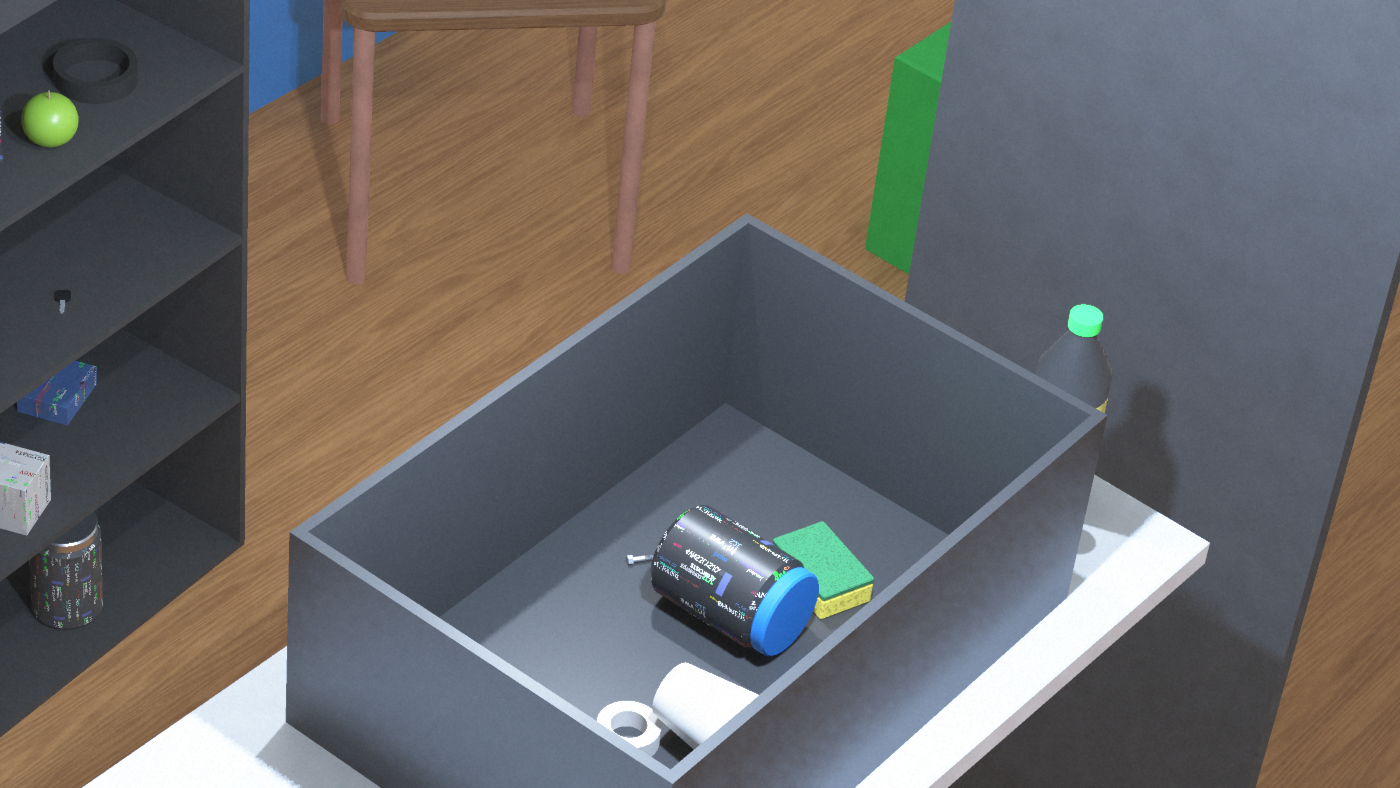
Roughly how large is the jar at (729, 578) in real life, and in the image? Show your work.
Actual size ≈ 14.8 cm
Endpoints: (662, 537), (805, 624)
Size in pixels = √((805 - 662)² + (624 - 537)²) = 167 px
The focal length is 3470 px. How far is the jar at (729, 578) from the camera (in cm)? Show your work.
Distance from the camera = focal length × actual size / size in pixels = 3470 × 14.8 / 167 = 307.5 cm
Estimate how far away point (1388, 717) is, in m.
4.413
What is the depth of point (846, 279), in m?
3.120
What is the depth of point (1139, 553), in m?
3.203
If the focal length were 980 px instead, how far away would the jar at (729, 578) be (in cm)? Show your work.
Distance from the camera = focal length × actual size / size in pixels = 980 × 14.8 / 167 = 86.9 cm
